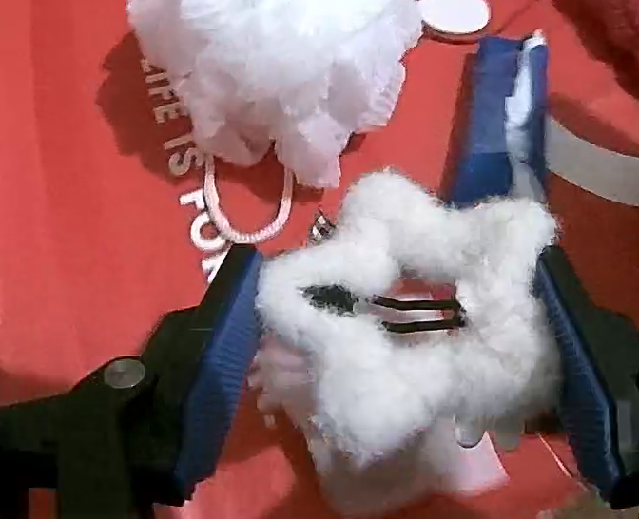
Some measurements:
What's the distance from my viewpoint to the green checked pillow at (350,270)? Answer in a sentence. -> I can't spot any green checked pillow.
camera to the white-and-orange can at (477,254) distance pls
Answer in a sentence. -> I can't find the white-and-orange can in this picture.
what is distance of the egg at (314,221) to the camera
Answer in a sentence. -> I don't see any egg in this image.
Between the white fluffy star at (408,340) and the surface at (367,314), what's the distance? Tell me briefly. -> Approximately 0.4 inches.
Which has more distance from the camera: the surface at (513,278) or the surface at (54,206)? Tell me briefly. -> Looks like the surface at (54,206).
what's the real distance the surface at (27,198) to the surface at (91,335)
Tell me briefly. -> Just about 1.9 inches.
